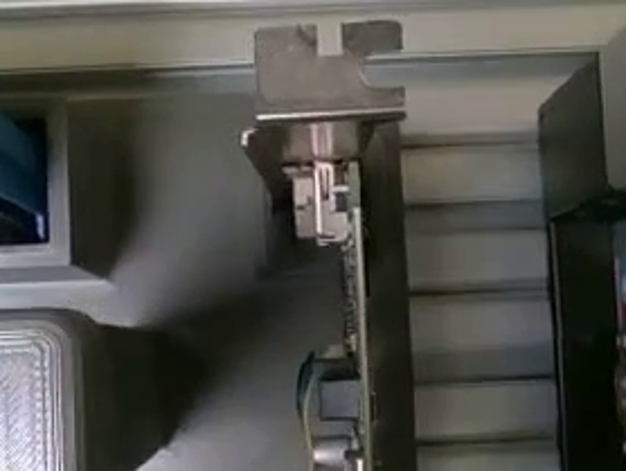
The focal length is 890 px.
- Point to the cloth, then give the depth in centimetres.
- I don't see any cloth in this image.
- Checking: how far is the metal bracket from my camera right now? Answer in a sentence.
- The depth is 11.2 cm.
